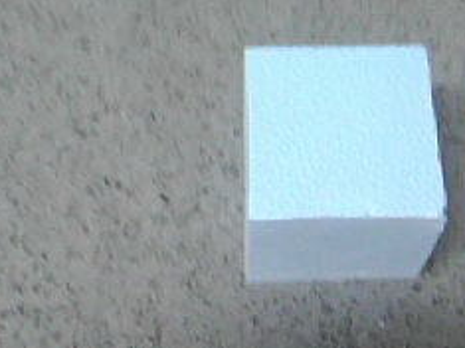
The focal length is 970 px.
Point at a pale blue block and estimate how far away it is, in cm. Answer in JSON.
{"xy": [345, 178], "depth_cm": 28.9}
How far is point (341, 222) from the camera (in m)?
0.287
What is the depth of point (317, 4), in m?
0.394
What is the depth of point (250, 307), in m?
0.329
